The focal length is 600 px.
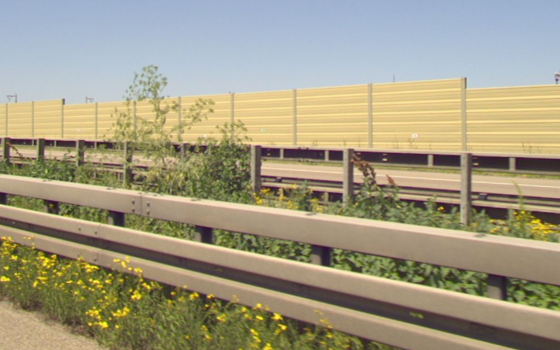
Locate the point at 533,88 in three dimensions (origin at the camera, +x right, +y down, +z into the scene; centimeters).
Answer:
(1091, -364, 2602)

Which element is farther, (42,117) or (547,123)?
(42,117)

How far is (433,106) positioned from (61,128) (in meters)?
33.5

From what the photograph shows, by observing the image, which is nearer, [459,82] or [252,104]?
[459,82]

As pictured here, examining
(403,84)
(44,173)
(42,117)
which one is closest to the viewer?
(44,173)

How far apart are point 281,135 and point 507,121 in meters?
12.9

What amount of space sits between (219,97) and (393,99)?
12.4 meters

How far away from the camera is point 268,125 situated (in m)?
35.6

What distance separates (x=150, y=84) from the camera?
7.54m

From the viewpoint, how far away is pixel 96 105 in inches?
1842

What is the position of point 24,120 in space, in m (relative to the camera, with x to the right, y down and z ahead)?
(-23.46, -4.93, 54.18)

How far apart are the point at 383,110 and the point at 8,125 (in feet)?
75.4

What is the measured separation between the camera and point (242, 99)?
3683cm

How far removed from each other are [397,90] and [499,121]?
5259mm

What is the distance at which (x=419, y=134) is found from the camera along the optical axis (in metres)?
29.5

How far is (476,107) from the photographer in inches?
1088

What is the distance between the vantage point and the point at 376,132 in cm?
3100

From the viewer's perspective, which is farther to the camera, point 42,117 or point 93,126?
point 42,117

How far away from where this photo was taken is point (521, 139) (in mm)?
26503

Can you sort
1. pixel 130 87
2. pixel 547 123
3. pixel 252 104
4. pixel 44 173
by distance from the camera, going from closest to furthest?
pixel 130 87
pixel 44 173
pixel 547 123
pixel 252 104

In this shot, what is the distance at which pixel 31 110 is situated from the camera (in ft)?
175

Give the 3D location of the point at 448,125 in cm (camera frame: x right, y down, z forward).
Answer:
(795, -234, 2849)

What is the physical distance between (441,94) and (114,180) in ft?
74.6
